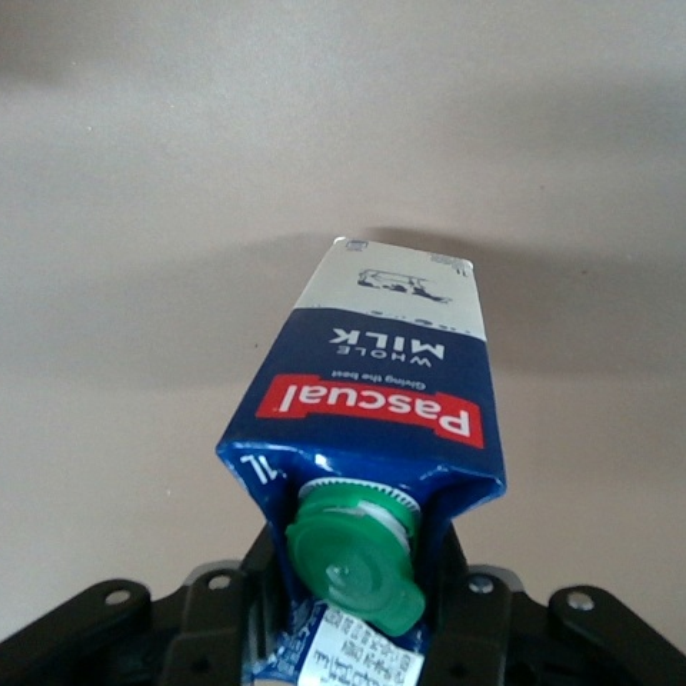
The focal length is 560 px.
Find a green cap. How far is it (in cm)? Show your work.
Location: (356, 550)
Edge pixels: (296, 515), (413, 578)
Apparent size = sqrt((413 - 296)**2 + (578 - 515)**2) = 133 px
Real size ~ 2.8 cm
Depth = focal length * real size / apparent size = 560 * 2.8 / 133 = 11.8 cm
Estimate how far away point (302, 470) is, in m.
0.118
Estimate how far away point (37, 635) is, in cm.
9.7
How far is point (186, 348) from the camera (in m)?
0.377
